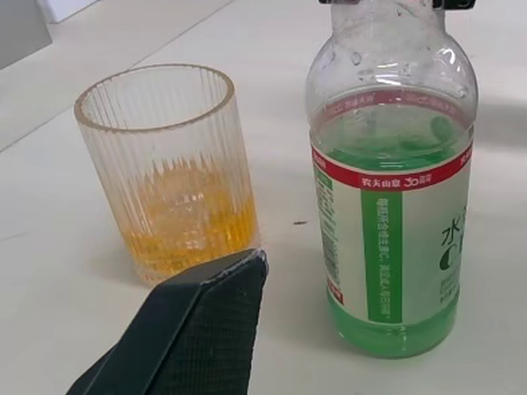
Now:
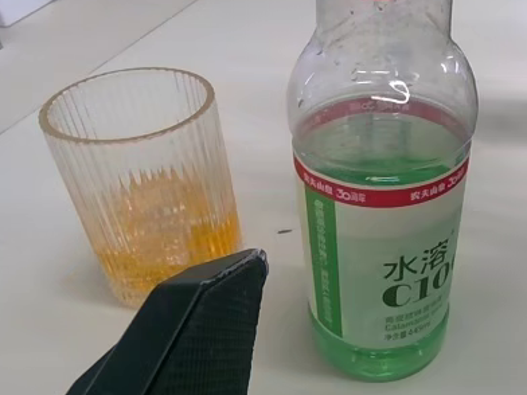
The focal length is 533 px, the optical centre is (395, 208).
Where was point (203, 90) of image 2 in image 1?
[224, 86]
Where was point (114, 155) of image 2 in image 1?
[139, 144]
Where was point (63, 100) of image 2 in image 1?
[97, 92]
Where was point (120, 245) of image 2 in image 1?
[143, 229]
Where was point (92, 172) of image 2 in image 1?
[119, 159]
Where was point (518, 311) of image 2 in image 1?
[519, 309]
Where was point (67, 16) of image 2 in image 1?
[113, 13]
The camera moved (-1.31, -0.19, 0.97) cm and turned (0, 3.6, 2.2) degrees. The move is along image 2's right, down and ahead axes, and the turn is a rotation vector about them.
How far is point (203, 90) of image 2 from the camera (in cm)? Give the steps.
Match in image 1: (224, 86)
Lens distortion: small
With the camera's turn undone = (224, 86) rotated by (0, -3.6, -2.2) degrees = (182, 91)
Parallax in x = 182 - 203 = -21 px
Pixels from centre = 182 - 395 = -213 px
Depth = (focal length × move right - pixels from centre × move ahead) / parallax = (533 × (-1.31) - (-213) × 0.97) / (-21) = (-698.23 - (-206.61)) / (-21) = -491.62 / (-21) = 23.4 cm
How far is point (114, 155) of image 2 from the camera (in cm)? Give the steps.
Match in image 1: (139, 144)
Lens distortion: small
With the camera's turn undone = (139, 144) rotated by (0, -3.6, -2.2) degrees = (94, 153)
Parallax in x = 94 - 114 = -20 px
Pixels from centre = 94 - 395 = -301 px
Depth = (focal length × move right - pixels from centre × move ahead) / parallax = (533 × (-1.31) - (-301) × 0.97) / (-20) = (-698.23 - (-291.97)) / (-20) = -406.26 / (-20) = 20.3 cm
